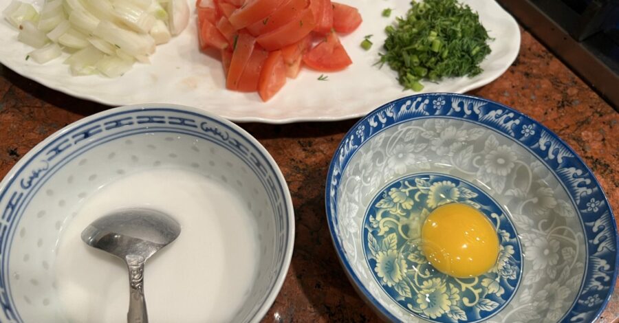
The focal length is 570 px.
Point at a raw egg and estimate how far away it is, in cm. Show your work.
Position in the image: (459, 240)
Opposite edges: (426, 218), (494, 264)
Size in pixels = √((494 - 426)² + (264 - 218)²) = 82 px
Physical size ≈ 4.0 cm
Depth = focal length × physical size / size in pixels = 570 × 4.0 / 82 = 27.8 cm
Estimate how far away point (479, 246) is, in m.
0.28
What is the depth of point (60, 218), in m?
0.25
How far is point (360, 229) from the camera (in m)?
0.28
